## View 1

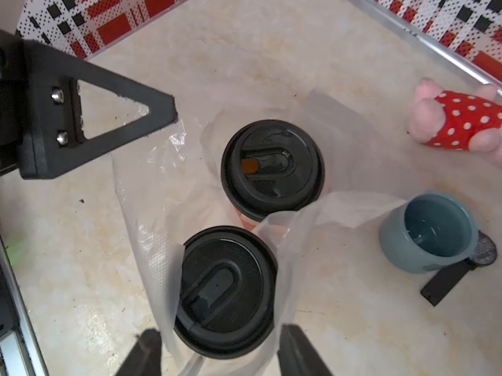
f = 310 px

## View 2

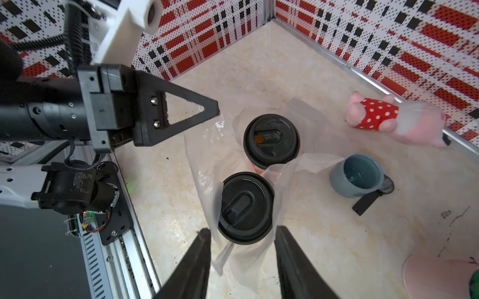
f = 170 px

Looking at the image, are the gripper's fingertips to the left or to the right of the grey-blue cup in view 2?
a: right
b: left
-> b
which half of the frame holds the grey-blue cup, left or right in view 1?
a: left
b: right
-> b
